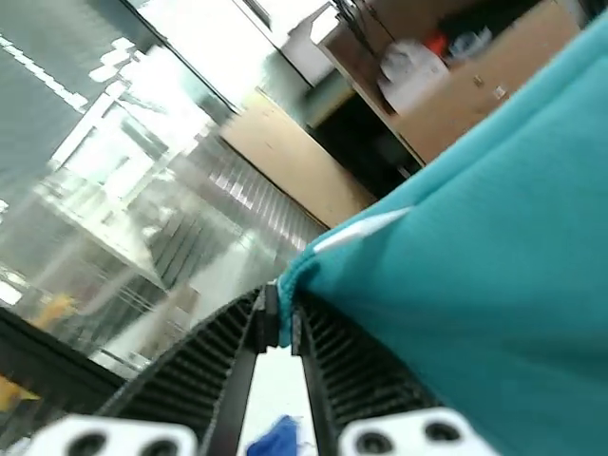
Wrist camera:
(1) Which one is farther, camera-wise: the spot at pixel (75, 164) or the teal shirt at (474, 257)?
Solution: the spot at pixel (75, 164)
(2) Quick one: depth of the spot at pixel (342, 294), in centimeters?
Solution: about 13 centimeters
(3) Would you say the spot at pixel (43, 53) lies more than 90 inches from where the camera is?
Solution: no
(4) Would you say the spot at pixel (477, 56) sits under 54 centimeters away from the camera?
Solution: no
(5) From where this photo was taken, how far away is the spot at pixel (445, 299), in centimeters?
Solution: about 12 centimeters
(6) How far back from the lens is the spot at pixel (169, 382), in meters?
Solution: about 0.09 meters
